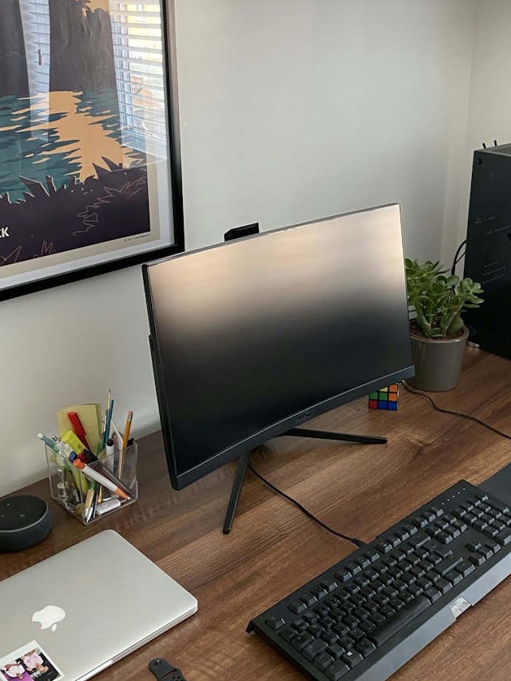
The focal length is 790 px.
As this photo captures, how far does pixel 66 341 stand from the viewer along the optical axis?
1.42 metres

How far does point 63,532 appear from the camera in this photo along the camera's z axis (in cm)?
131

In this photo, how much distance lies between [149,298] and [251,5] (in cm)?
67

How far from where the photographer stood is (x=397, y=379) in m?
1.56

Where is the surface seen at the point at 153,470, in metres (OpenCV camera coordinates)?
(-0.18, 0.23, 1.46)

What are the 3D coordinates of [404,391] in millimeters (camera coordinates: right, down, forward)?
(326, 110, 1720)

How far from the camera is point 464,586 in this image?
1151mm

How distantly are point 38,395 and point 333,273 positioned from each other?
561 mm

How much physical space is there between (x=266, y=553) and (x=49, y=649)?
338 millimetres

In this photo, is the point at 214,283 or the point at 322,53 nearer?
the point at 214,283

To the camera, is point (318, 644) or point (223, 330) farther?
point (223, 330)

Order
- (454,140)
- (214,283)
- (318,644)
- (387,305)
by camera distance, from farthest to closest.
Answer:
(454,140), (387,305), (214,283), (318,644)

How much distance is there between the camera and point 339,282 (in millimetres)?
1431

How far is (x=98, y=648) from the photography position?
107 cm

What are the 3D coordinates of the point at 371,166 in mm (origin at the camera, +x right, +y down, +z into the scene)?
(276, -414, 1831)

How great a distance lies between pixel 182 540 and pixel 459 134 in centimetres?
133

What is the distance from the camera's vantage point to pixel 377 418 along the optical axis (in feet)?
5.31

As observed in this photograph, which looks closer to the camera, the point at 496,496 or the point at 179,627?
the point at 179,627

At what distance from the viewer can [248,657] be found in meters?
1.08

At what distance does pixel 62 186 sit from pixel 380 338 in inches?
25.7

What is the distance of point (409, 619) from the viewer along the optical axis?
1.09 metres

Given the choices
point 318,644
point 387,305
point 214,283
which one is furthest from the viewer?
point 387,305

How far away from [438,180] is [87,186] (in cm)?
106
